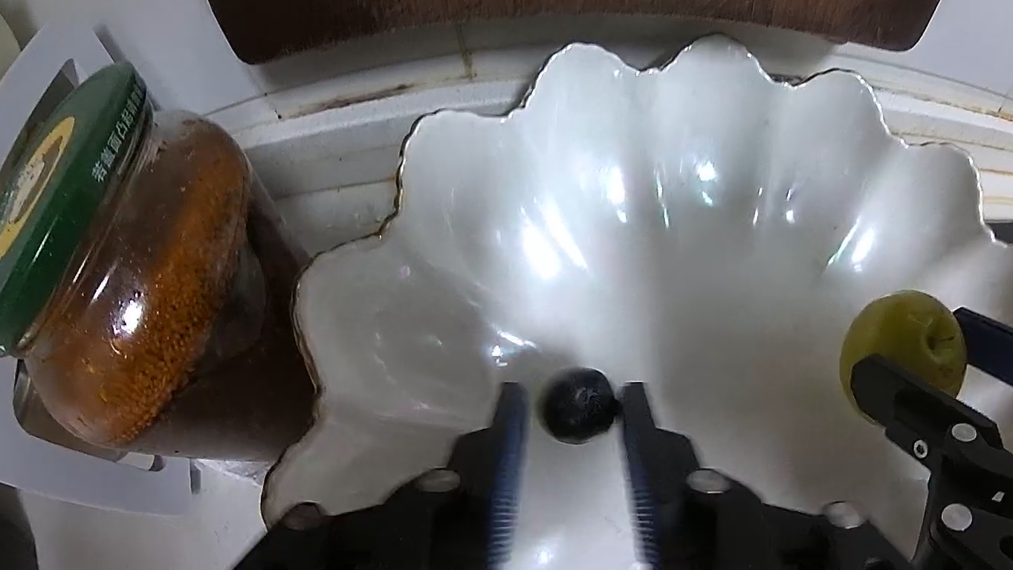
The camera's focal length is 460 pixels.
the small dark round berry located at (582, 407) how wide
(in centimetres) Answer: approximately 2.1 centimeters
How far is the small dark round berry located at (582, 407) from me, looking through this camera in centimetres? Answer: approximately 11.6 centimeters
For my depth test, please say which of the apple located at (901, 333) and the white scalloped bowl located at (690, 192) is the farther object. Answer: the white scalloped bowl
